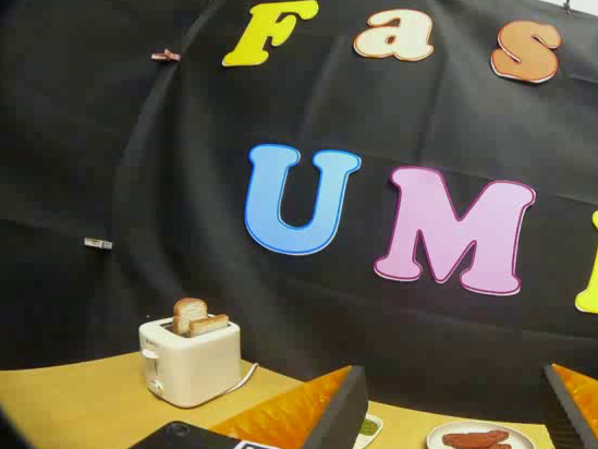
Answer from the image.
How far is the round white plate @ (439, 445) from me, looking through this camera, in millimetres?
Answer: roughly 471mm
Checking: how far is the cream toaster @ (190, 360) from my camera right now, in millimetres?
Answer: roughly 589mm
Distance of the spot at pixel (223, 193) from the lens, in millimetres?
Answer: roughly 1026mm
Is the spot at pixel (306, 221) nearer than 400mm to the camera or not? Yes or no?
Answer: no
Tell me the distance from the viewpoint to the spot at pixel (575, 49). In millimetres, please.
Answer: roughly 657mm
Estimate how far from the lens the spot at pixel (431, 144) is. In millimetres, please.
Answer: roughly 789mm
